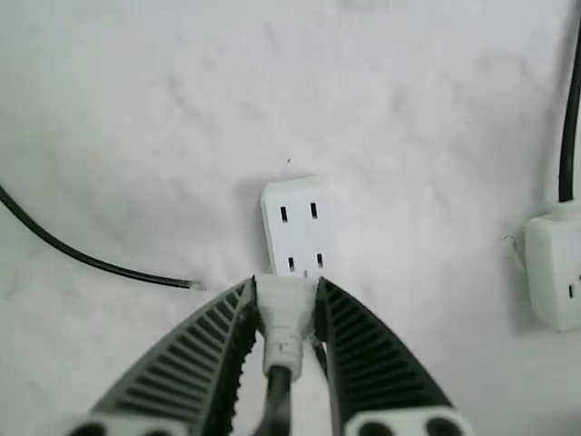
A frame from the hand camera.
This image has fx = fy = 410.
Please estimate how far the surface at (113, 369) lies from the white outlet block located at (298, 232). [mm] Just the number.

131

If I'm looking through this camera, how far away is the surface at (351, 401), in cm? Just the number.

8.5

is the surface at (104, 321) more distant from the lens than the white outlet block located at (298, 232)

Yes

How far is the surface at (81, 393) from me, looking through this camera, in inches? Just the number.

8.9

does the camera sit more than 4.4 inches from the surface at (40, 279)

Yes

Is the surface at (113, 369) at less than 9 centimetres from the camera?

No

